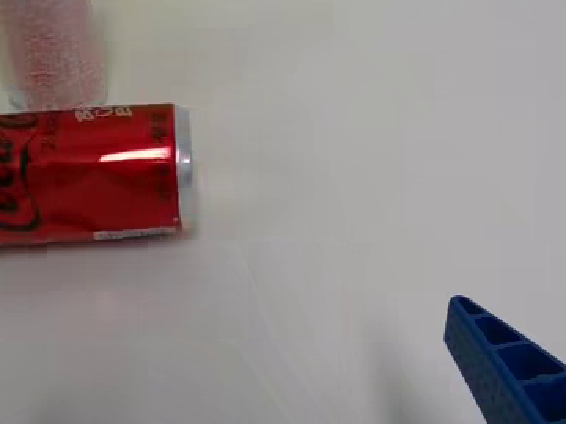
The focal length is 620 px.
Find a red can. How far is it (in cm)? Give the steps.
Position in the image: (85, 175)
Endpoints: (46, 113), (55, 240)
Apparent span = √((55 − 46)² + (240 − 113)²) = 127 px
Actual span ≈ 5.0 cm
Depth = focal length × actual span ÷ apparent span = 620 × 5.0 ÷ 127 = 24.4 cm
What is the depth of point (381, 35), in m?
0.377
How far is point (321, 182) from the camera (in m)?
0.284
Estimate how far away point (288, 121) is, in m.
0.317
